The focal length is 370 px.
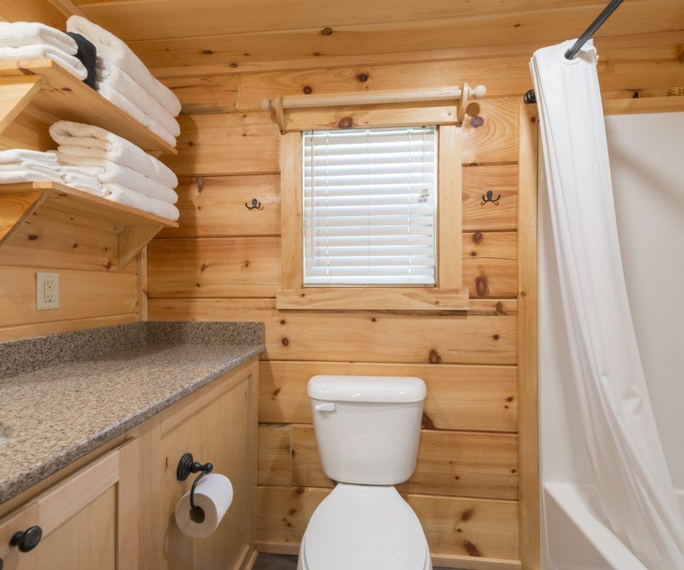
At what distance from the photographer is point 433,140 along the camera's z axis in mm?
1427

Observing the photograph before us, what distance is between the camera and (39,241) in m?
1.09

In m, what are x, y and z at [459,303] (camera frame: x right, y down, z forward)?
(0.44, 0.07, 1.38)

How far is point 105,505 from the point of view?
0.68m

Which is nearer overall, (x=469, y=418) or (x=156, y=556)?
(x=156, y=556)

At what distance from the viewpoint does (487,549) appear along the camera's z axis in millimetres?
1403

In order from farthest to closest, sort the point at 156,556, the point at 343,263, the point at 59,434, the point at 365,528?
the point at 343,263
the point at 365,528
the point at 156,556
the point at 59,434

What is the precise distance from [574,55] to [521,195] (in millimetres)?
447

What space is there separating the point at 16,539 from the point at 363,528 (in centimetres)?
80

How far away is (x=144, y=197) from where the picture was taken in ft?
3.78

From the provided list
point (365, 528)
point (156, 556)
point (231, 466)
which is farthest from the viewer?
point (231, 466)

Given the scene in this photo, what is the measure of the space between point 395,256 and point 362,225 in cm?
18

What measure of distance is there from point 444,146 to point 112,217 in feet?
3.97

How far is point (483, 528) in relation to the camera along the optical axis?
1.41 meters

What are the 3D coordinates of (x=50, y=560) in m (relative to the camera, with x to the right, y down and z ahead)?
(-0.45, 0.42, 0.56)

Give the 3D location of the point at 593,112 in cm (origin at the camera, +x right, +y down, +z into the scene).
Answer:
(75, -51, 110)

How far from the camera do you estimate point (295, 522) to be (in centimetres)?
149

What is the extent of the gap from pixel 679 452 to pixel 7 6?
255 centimetres

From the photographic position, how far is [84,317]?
4.12ft

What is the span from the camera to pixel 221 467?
1.15 metres

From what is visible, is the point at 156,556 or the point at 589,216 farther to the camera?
the point at 589,216

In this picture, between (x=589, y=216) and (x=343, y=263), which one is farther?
(x=343, y=263)

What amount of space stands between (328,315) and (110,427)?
2.96 feet
